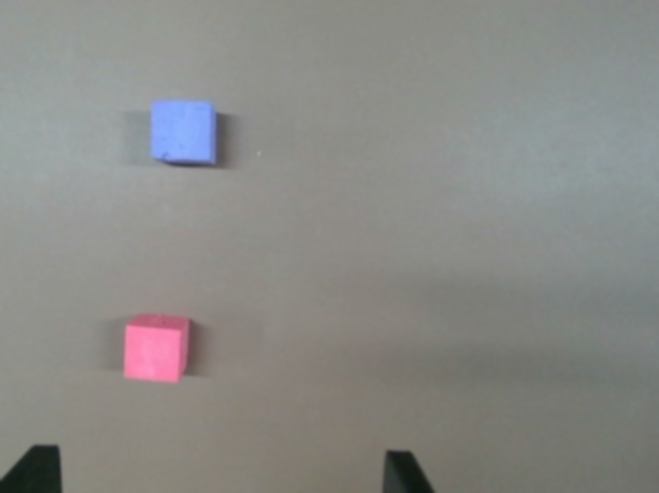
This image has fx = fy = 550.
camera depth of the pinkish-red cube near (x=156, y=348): 23 inches
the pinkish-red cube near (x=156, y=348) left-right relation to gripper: left
